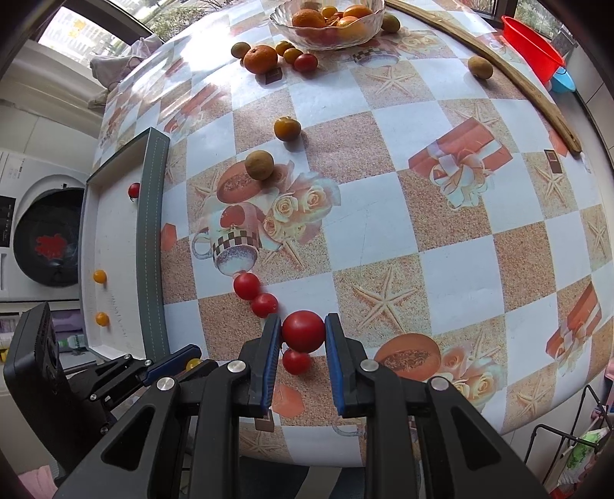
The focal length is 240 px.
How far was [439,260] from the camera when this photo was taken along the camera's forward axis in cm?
14.9

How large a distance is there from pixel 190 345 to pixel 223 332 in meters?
0.033

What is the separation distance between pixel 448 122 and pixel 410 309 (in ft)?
0.527

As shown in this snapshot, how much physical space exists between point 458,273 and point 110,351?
0.441 m

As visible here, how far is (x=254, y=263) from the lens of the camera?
0.192 m

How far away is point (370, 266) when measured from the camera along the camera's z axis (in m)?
0.164

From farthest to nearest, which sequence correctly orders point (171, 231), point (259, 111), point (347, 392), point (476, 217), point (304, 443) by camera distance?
point (171, 231) > point (259, 111) > point (304, 443) > point (476, 217) > point (347, 392)

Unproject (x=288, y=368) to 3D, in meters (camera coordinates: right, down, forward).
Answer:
(-0.010, 0.078, 0.162)

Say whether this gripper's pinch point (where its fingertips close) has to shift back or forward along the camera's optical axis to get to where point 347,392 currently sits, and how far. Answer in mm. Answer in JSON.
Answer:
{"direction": "back", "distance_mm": 61}

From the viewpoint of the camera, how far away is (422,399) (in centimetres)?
6.2

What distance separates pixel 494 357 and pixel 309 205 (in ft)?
0.632

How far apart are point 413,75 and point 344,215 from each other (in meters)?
0.163

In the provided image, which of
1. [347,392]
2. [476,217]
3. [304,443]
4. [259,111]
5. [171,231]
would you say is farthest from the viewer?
[171,231]

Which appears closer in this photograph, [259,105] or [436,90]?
[436,90]

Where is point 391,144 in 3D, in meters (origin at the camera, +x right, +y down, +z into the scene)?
(0.072, -0.094, 0.161)

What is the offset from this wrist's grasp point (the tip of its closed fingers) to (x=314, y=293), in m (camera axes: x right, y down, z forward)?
(0.009, -0.013, 0.046)

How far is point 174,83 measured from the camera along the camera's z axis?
0.255m

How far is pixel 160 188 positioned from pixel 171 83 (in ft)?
0.691

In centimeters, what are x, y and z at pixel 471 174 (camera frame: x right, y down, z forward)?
(13.4, -6.9, 14.0)

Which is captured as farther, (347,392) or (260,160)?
(260,160)

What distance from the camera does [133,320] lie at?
23.7cm

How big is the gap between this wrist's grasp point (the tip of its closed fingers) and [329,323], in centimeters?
2.4

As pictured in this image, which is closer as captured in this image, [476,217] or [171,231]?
[476,217]

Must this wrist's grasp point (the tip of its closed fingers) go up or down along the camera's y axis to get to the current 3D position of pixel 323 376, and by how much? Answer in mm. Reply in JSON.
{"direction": "down", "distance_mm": 53}

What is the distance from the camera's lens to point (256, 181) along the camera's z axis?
0.195 m

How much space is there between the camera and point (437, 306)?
14.7 cm

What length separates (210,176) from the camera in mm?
212
